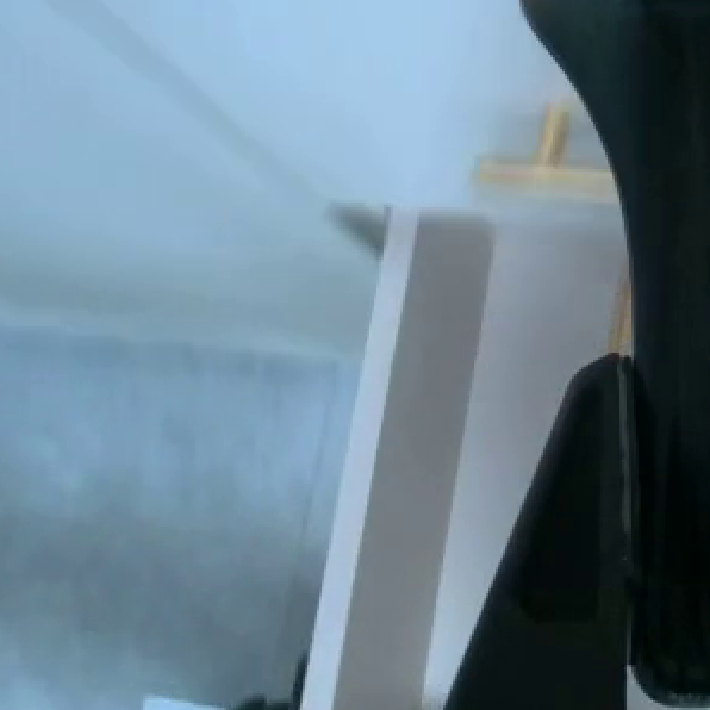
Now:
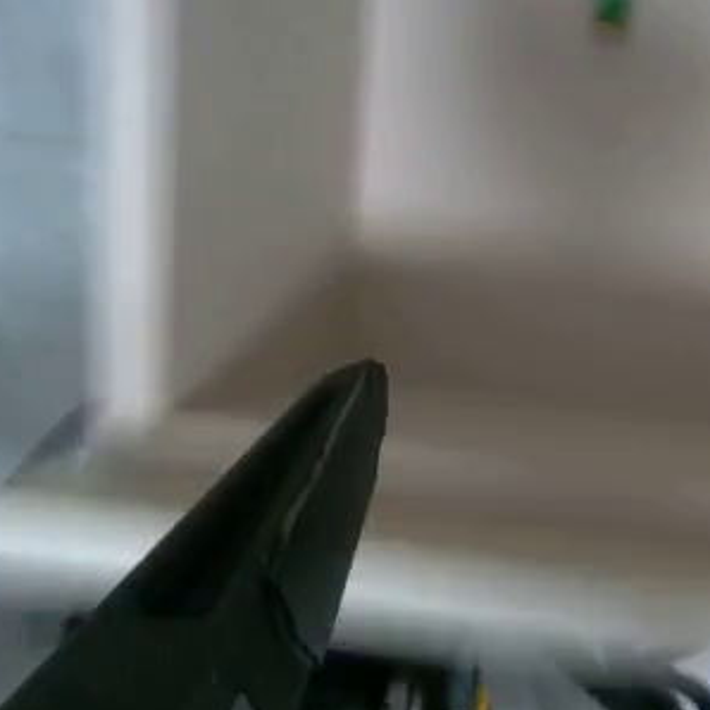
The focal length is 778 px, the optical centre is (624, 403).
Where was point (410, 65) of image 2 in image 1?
[478, 601]
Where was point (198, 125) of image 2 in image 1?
[357, 691]
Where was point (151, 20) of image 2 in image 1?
[345, 651]
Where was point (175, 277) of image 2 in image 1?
out of view
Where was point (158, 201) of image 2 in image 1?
out of view
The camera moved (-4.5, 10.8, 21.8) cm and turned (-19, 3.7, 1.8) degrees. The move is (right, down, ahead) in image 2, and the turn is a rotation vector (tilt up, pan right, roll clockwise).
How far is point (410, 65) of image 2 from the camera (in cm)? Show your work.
Same point in image 1: (478, 601)
Lens distortion: small
With the camera's turn undone = (478, 601) rotated by (19, -3.7, -1.8) degrees = (432, 345)
Shift in y = 345 - 65 = 280 px
Pixels from centre = 345 - 403 = -58 px
Depth = (focal length × move down - pixels from centre × move ahead) / shift = (778 × 10.8 - (-58) × 21.8) / 280 = (8402.4 - (-1264.4)) / 280 = 9666.8 / 280 = 34.5 cm
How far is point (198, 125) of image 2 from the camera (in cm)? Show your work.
Same point in image 1: (357, 691)
Lens distortion: small
With the camera's turn undone = (357, 691) rotated by (19, -3.7, -1.8) degrees = (324, 433)
Shift in y = 433 - 125 = 308 px
Pixels from centre = 433 - 403 = 30 px
Depth = (focal length × move down - pixels from centre × move ahead) / shift = (778 × 10.8 - 30 × 21.8) / 308 = (8402.4 - 654) / 308 = 7748.4 / 308 = 25.2 cm
